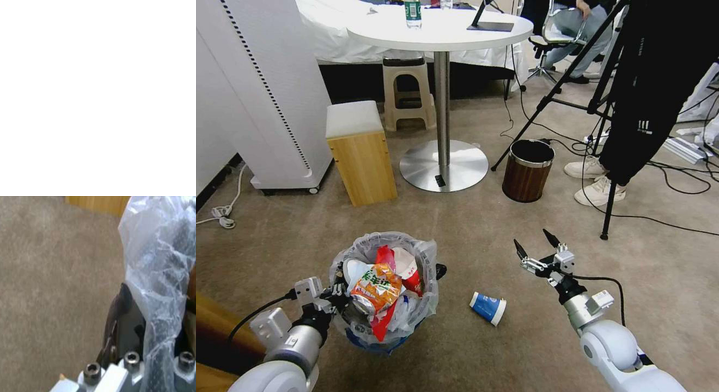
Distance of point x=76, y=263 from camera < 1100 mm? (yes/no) yes
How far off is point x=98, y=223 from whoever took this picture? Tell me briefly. About 781 mm from the camera.
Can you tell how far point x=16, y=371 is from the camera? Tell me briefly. It's about 449 mm away.
